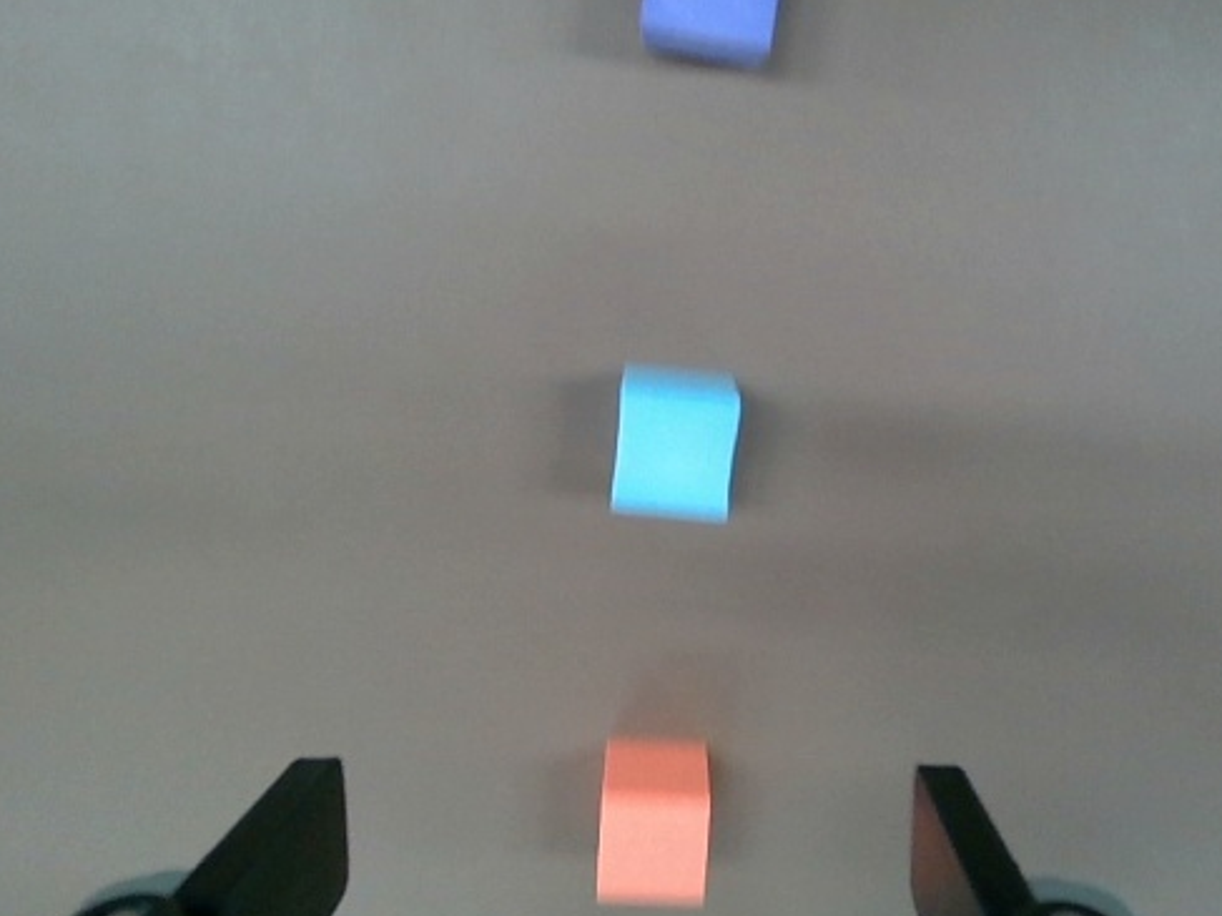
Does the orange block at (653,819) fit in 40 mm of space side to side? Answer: no
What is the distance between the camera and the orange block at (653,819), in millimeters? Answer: approx. 534 mm
